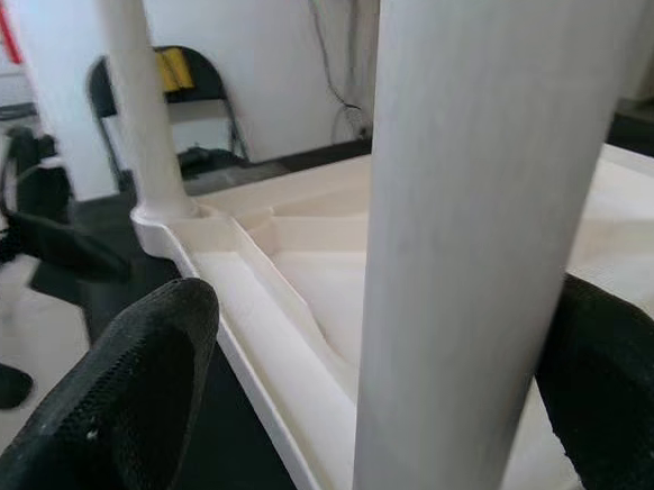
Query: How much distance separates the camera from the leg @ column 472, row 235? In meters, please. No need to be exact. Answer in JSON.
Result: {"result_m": 0.06}
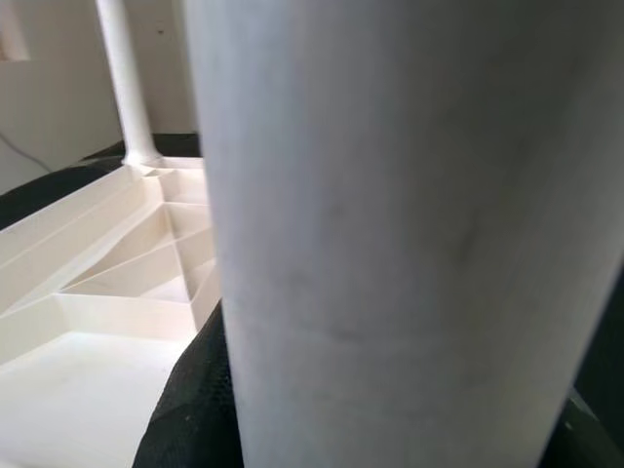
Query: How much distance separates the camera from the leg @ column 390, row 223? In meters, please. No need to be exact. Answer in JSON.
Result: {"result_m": 0.05}
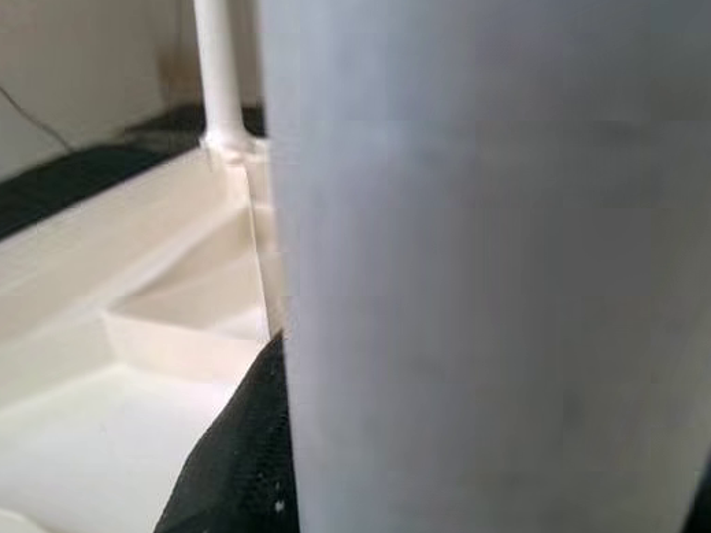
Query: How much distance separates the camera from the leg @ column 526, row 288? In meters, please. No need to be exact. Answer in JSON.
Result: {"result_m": 0.05}
